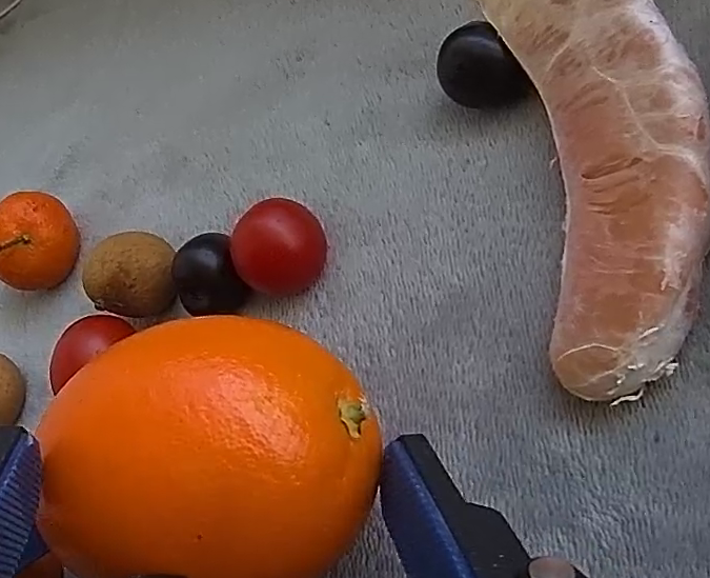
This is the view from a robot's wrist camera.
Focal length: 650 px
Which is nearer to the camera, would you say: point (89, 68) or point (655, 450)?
point (655, 450)

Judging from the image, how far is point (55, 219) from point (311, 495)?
about 15.5 centimetres

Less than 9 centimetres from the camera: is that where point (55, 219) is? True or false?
false

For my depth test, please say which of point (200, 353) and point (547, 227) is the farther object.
point (547, 227)

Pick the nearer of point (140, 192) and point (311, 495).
point (311, 495)

